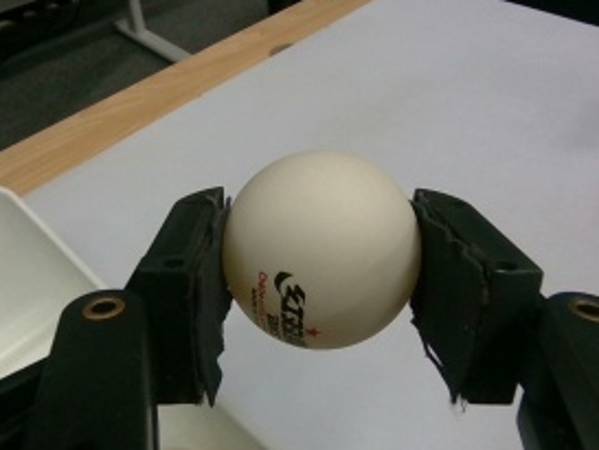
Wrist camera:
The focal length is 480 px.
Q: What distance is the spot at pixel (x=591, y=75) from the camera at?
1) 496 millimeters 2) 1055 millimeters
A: 1) 496 millimeters
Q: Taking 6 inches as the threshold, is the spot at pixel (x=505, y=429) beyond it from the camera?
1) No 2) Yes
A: 2) Yes
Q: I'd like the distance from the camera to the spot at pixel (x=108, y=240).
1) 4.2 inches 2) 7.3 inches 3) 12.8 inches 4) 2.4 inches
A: 3) 12.8 inches
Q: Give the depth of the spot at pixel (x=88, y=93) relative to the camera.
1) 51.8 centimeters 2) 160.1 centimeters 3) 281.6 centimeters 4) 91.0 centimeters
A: 2) 160.1 centimeters
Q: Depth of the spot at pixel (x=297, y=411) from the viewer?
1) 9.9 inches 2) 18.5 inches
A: 1) 9.9 inches
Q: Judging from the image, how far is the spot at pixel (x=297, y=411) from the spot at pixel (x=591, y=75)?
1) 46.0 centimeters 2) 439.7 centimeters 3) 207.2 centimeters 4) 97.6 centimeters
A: 1) 46.0 centimeters
